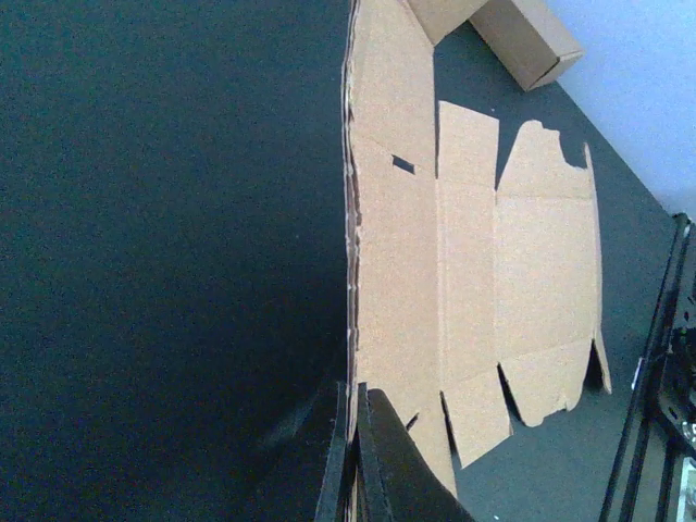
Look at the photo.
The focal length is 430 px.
From where this photo was taken, how far away is the point at 164,459?
Answer: The point at 164,459 sits about 163 mm away.
Need to know the nearer one: the point at 560,170 or the point at 638,195.
Answer: The point at 560,170 is the nearer one.
how far away is the point at 509,114 from the camera in this shot
Answer: 461 mm, roughly.
